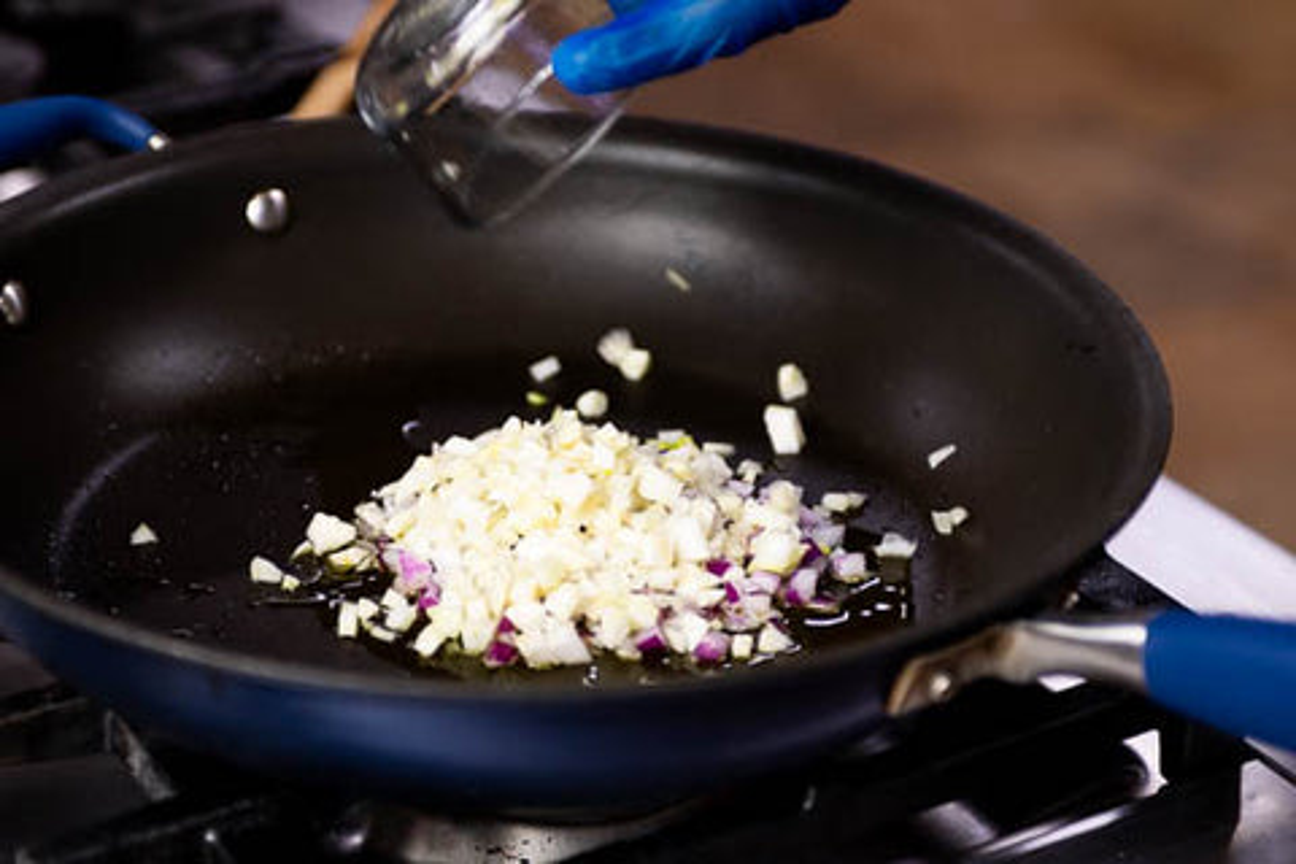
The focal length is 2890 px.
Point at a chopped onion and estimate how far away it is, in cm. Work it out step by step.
Pixel: (584, 549)
Opposite edges: (309, 544), (859, 554)
Span in pixels = sqrt((859 - 309)^2 + (554 - 544)^2) = 550 px
Physical span: about 13.0 cm
Distance from the camera = focal length * physical span / span in pixels = 2890 * 13.0 / 550 = 68.3 cm
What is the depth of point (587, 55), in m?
0.67
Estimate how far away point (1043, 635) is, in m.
0.57
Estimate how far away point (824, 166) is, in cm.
76.9
